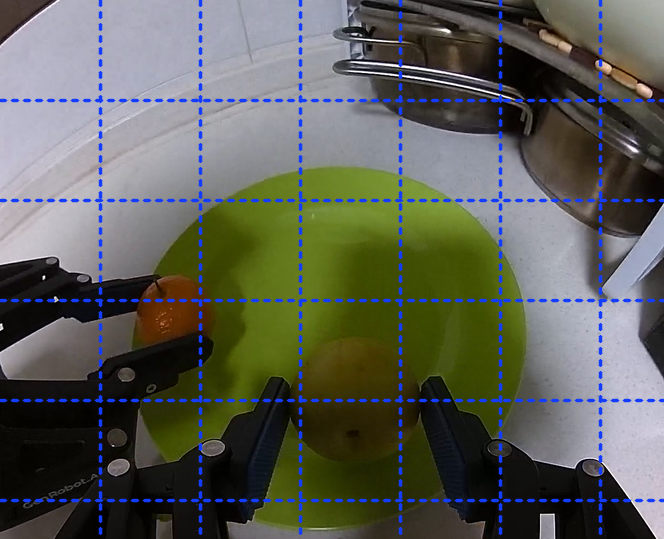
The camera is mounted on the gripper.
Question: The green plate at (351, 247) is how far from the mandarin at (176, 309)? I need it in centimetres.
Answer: 11.1 cm.

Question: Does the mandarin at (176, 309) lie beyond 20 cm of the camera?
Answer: No.

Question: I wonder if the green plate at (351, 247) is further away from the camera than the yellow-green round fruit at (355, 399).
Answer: Yes.

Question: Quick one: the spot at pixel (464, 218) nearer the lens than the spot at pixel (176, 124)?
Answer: Yes.

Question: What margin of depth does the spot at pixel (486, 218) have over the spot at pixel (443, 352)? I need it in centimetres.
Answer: 6.2 cm.

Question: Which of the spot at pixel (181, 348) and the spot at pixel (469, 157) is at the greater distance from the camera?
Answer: The spot at pixel (469, 157).

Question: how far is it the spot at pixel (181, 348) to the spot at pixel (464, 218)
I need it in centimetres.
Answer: 17.1 cm.

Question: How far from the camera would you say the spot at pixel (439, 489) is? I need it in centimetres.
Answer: 10.9 cm.

